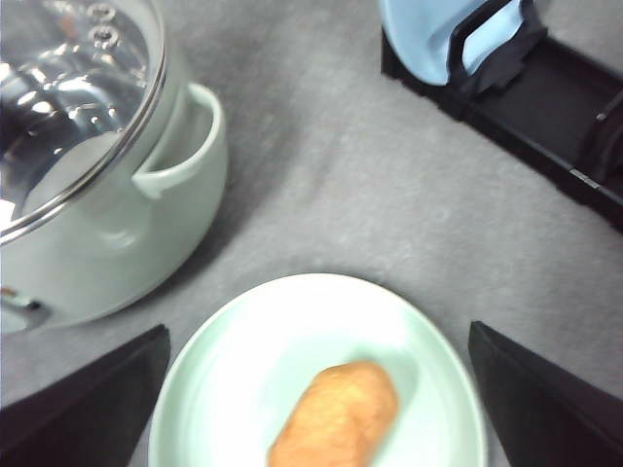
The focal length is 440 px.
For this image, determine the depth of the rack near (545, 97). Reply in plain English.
Roughly 379 mm from the viewpoint.
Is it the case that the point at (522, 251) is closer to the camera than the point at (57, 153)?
yes
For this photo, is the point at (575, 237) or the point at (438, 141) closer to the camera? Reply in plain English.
The point at (575, 237), I think.
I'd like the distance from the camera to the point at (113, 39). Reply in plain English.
The point at (113, 39) sits about 326 mm away.
